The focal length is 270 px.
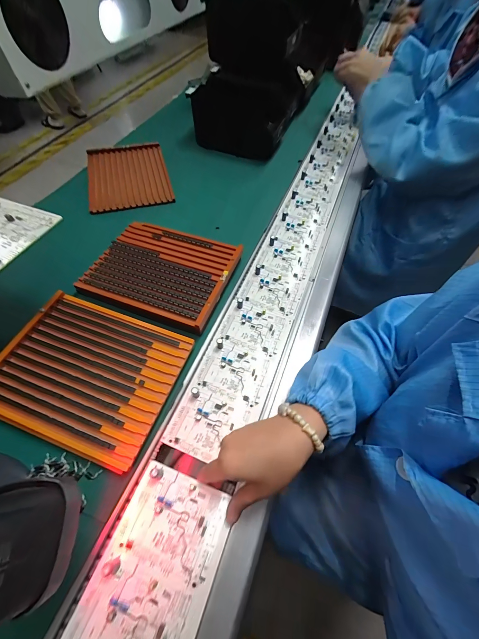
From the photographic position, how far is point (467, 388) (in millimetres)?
208

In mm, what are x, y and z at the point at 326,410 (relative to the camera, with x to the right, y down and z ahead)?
(92, 96, 283)

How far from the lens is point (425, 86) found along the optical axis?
3.094 feet

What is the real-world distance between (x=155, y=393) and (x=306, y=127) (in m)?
0.855

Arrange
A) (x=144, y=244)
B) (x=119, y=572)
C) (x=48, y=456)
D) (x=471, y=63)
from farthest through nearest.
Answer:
(x=471, y=63) > (x=144, y=244) > (x=48, y=456) > (x=119, y=572)

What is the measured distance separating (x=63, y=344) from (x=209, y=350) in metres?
0.213

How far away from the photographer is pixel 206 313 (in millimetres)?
418

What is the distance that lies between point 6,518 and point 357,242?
95.5cm

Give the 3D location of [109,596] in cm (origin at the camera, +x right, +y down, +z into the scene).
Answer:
(-12.4, 26.5, 25.7)

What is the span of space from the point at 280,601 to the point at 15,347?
1.051 meters

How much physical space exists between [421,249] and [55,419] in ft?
2.997

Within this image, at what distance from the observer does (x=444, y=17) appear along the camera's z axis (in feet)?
3.330

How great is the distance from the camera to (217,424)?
0.376 m

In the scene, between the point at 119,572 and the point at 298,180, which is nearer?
the point at 119,572

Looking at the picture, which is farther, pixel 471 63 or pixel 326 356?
pixel 471 63

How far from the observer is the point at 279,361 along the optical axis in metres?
0.428

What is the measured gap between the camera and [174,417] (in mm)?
380

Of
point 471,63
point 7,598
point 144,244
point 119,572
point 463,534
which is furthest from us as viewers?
point 471,63

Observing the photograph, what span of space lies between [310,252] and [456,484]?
0.437 m

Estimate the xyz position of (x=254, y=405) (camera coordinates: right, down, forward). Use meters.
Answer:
(0.022, 0.125, 0.391)

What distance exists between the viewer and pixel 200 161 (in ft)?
2.595

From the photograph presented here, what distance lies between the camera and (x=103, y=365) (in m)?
0.375
